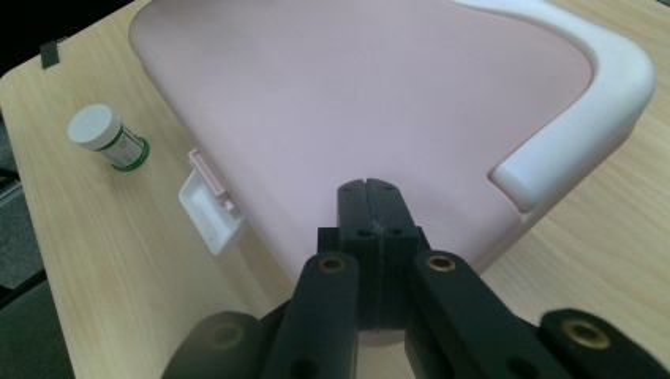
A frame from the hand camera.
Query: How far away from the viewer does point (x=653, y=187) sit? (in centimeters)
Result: 25.3
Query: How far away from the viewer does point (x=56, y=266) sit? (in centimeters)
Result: 30.0
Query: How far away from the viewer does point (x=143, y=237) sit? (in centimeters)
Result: 29.8
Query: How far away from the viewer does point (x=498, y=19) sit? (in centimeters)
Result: 14.7
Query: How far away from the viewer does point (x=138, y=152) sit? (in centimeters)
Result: 32.7
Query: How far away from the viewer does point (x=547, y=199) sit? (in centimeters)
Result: 10.4
